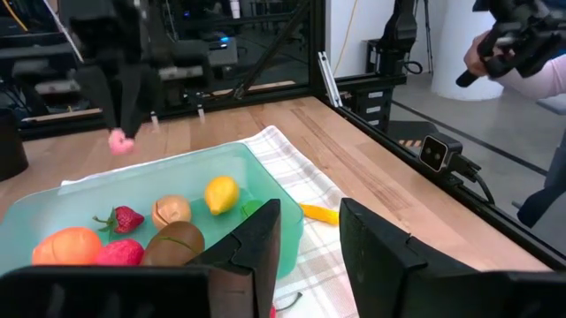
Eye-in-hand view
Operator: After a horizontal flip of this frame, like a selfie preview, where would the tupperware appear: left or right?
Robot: Right
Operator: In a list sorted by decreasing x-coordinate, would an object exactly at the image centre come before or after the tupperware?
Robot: Before
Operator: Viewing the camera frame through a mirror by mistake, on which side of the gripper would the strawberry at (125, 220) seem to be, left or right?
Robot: Right
